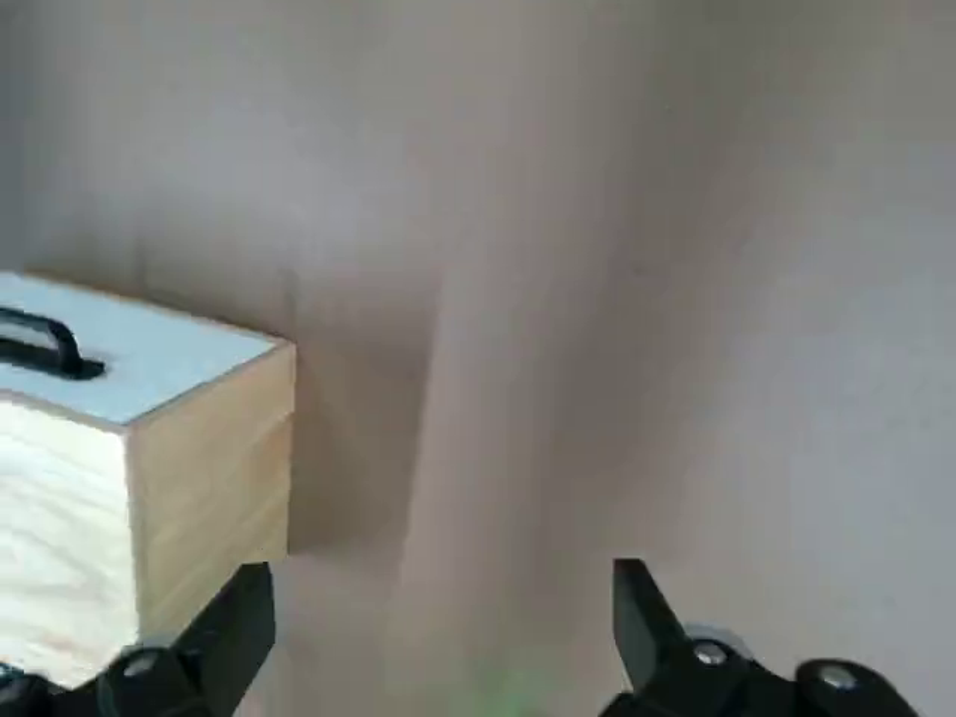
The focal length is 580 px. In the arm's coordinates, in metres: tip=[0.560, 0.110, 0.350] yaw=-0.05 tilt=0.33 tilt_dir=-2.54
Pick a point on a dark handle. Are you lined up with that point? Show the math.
Dark handle: at (61, 362)
Spot straight below the gripper: (581, 299)
Gap right in the image ≈ -0.358 m
Gap up in the image ≈ -0.027 m
Image right, in the arm's axes = (cos(yaw), sin(yaw)) = (cos(-0.05), sin(-0.05)) = (0.999, -0.050)
Image up, in the arm's axes = (-sin(yaw), cos(yaw)) = (0.050, 0.999)
Move = gap right · image right + gap up · image up = -0.358 · (0.999, -0.050) + (-0.027) · (0.050, 0.999) = (-0.359, -0.009) m
Goal = tip + move = (0.560, 0.110) + (-0.359, -0.009) = (0.201, 0.101) m
Distance to move = √((-0.359)² + (-0.009)²) = 0.359 m
Lined up (within 0.02 m)? 0.359 ≥ 0.02, so no
